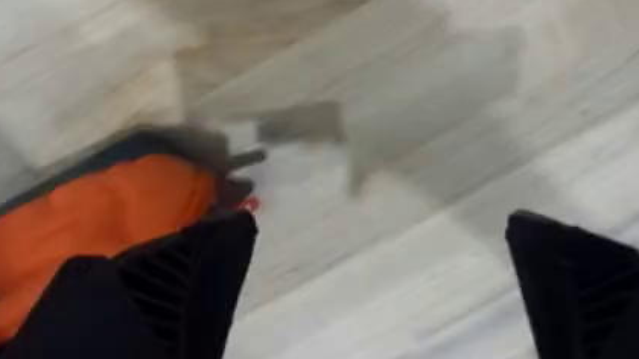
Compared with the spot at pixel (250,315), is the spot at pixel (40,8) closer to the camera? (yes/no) Yes
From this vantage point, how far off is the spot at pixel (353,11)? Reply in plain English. It's roughly 0.296 metres from the lens.
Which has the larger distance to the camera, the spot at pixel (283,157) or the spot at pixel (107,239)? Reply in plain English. the spot at pixel (283,157)
